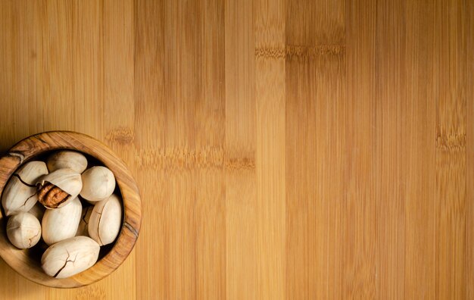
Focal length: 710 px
The pecan at pixel (51, 195) has a width of 1.8 cm.
To grasp the brown pecan nut at pixel (59, 188), the gripper must open about 2.1 cm.
